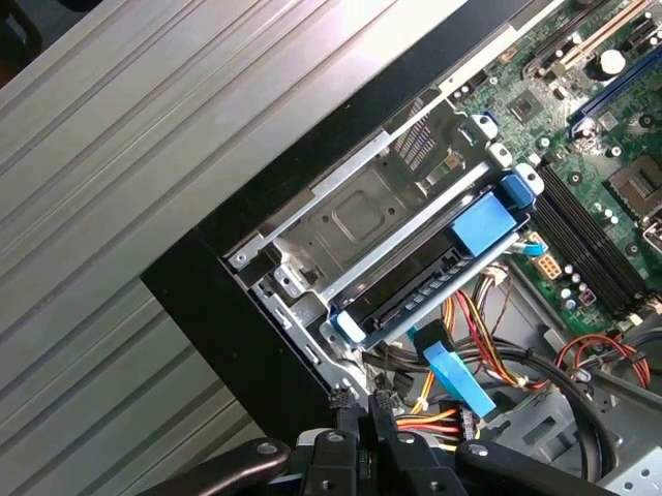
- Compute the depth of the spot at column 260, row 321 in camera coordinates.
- 187 millimetres
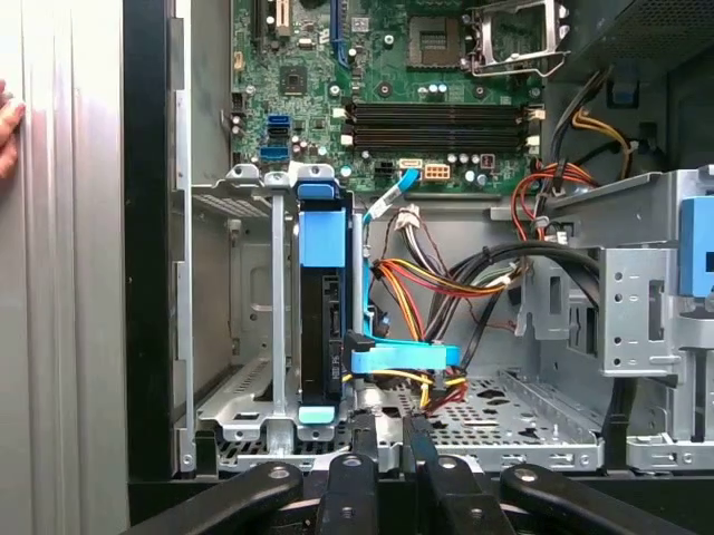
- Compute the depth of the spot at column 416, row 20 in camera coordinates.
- 345 millimetres
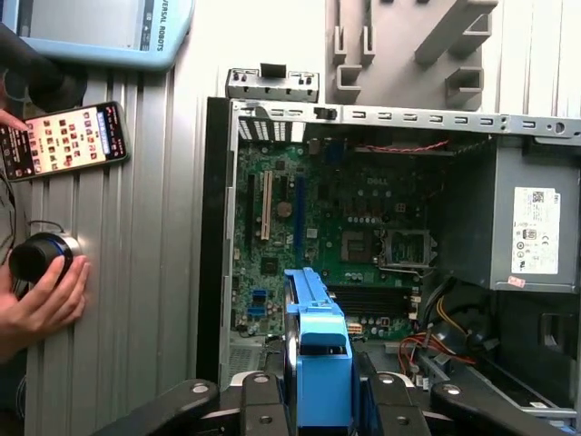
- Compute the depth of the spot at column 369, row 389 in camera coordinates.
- 106 millimetres
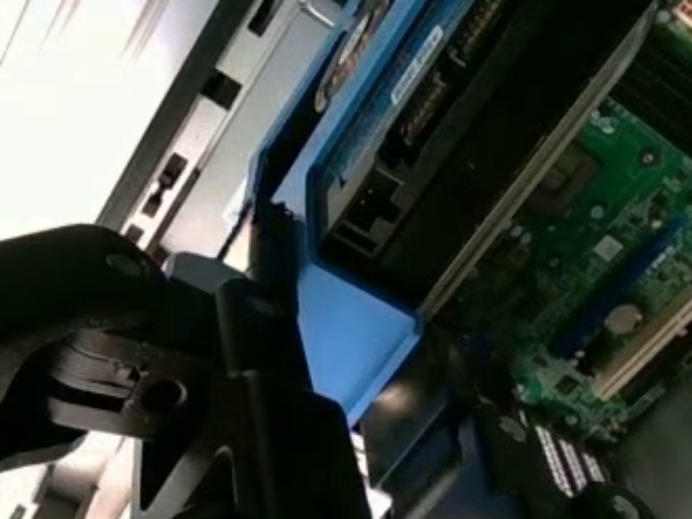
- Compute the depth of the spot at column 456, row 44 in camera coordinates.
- 132 millimetres
